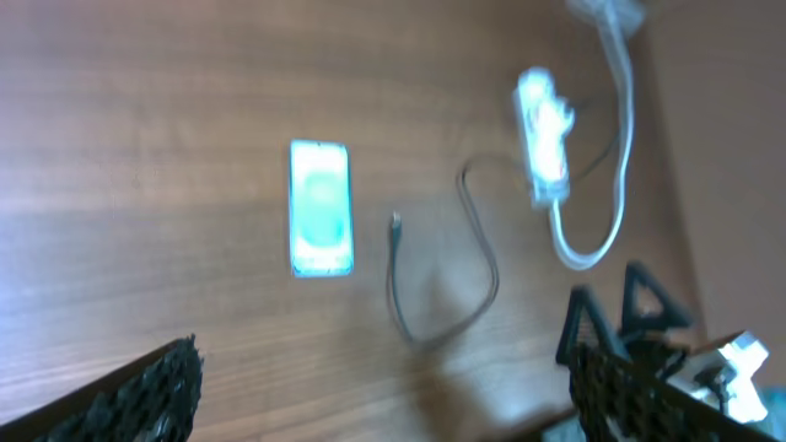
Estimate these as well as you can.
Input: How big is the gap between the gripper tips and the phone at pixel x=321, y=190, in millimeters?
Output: 383
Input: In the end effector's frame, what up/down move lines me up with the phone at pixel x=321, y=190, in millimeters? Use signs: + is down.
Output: 99
